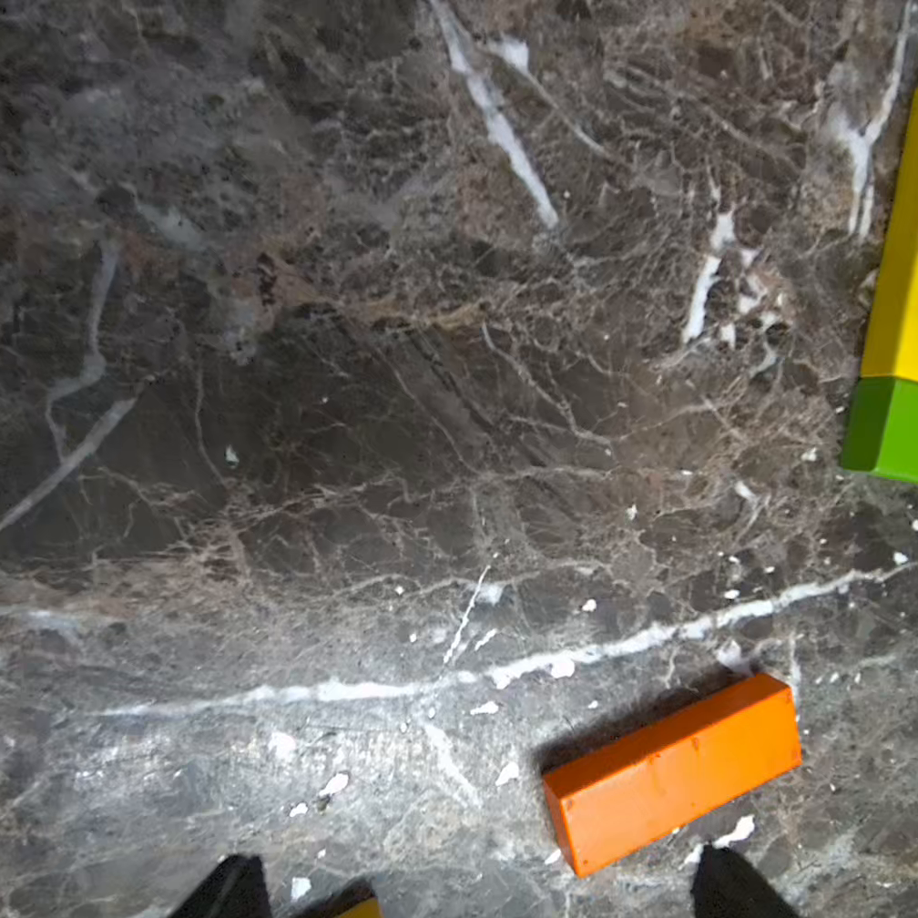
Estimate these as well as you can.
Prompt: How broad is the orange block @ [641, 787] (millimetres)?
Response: The orange block @ [641, 787]: about 32 mm.

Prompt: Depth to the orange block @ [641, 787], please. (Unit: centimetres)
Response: I'd estimate 19.5 cm.

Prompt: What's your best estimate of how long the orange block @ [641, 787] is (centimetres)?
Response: Best guess, 9.0 cm.

